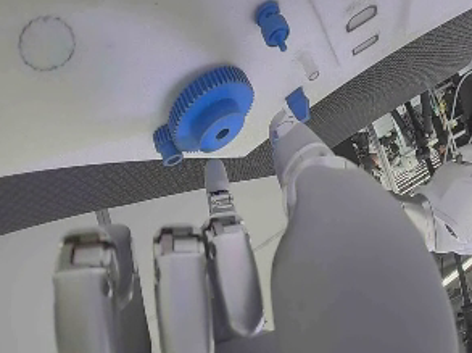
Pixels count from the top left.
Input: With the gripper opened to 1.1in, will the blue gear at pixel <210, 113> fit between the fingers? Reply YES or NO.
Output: NO
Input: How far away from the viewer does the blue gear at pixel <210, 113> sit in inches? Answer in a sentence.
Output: By my estimate, the blue gear at pixel <210, 113> is 5.2in from the camera.
